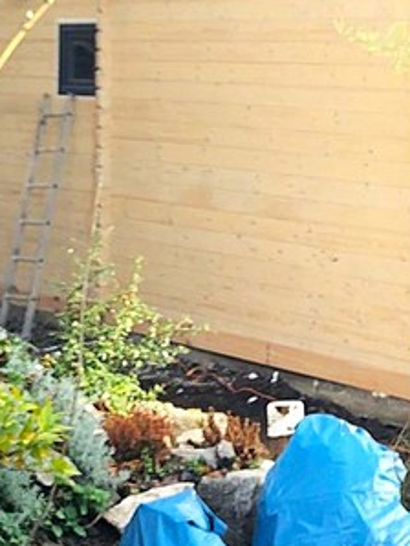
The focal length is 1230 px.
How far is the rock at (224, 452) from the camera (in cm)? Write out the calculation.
Opposite edges: (225, 438), (225, 468)
Actual size ≈ 14.7 cm
Apparent size = 468 - 438 = 30 px
Depth = focal length × actual size / apparent size = 1230 × 14.7 / 30 = 602.7 cm
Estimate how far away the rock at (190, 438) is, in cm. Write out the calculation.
Opposite edges: (176, 437), (204, 439)
Actual size ≈ 14.7 cm
Apparent size = √((204 - 176)² + (439 - 437)²) = 28 px
Depth = focal length × actual size / apparent size = 1230 × 14.7 / 28 = 645.8 cm
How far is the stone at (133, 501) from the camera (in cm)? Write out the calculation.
Opposite edges: (114, 527), (189, 482)
Actual size ≈ 37.0 cm
Apparent size = √((189 - 114)² + (527 - 482)²) = 87 px
Depth = focal length × actual size / apparent size = 1230 × 37.0 / 87 = 523.1 cm
